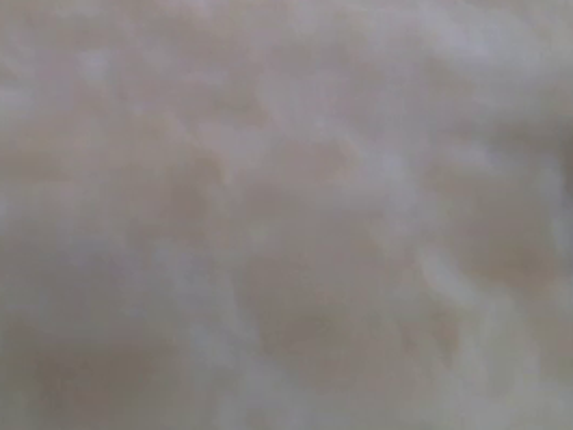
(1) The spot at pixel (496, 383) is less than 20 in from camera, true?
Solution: yes
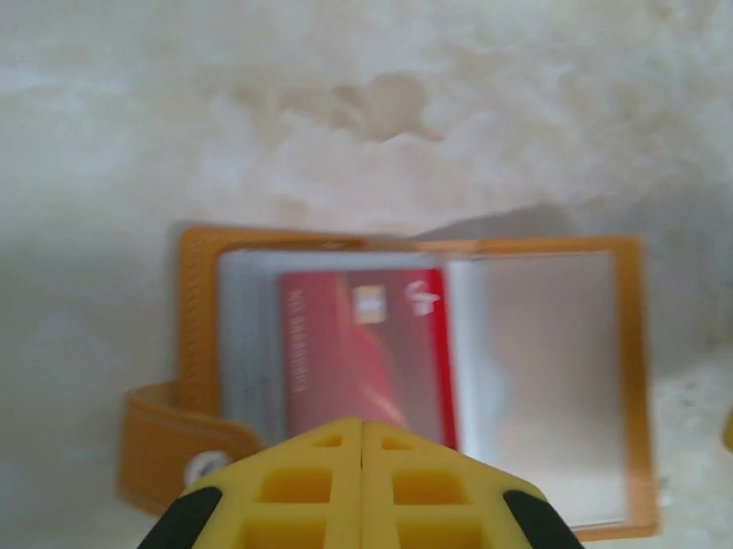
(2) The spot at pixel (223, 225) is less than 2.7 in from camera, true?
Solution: no
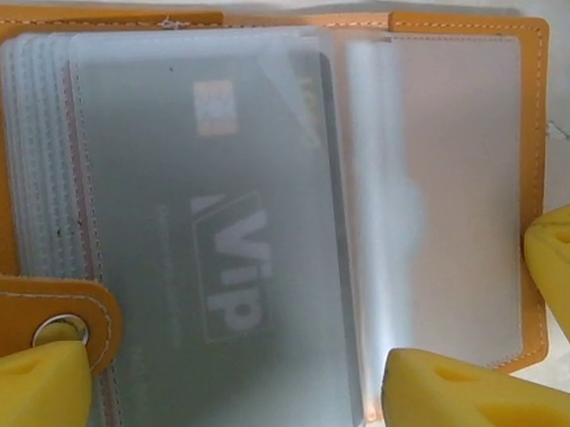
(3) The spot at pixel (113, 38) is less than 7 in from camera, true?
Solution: yes
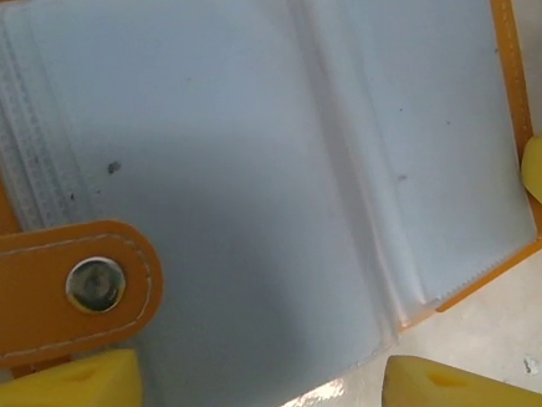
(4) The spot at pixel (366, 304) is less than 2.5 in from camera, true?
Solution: no
